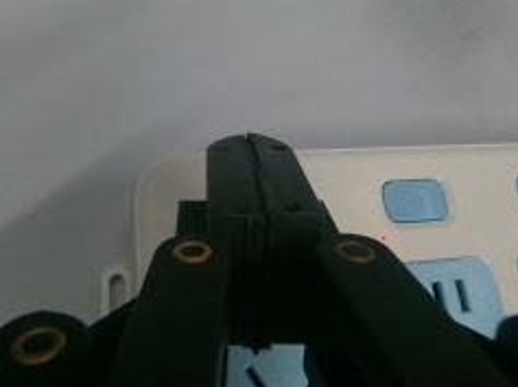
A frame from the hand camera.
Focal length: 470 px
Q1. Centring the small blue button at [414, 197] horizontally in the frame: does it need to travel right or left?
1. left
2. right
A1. 1. left

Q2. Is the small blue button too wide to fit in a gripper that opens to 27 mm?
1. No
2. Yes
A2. 1. No

